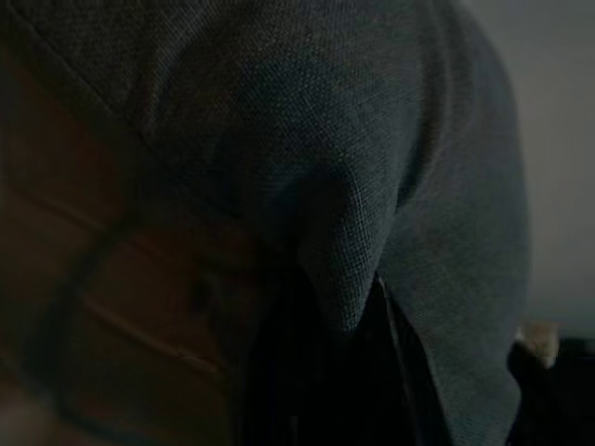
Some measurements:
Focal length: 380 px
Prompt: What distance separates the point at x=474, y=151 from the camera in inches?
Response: 4.8

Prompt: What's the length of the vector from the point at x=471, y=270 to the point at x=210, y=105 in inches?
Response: 3.6

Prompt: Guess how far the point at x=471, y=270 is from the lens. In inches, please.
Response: 4.7

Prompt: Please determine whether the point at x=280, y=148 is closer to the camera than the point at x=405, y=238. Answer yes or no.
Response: yes

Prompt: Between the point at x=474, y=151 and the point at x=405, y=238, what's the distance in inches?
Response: 1.6

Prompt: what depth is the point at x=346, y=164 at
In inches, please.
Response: 2.8

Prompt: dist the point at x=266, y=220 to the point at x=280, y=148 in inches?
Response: 0.7

